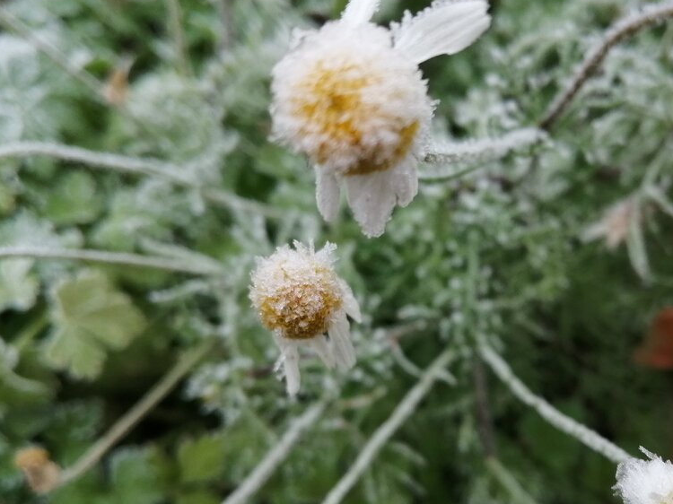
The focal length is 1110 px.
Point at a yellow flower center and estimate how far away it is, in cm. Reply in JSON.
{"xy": [351, 117], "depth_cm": 10.5}
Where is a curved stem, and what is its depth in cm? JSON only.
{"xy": [78, 256], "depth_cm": 14.1}
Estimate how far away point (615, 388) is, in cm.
19.3
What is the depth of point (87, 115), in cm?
19.8
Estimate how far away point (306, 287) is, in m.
0.118
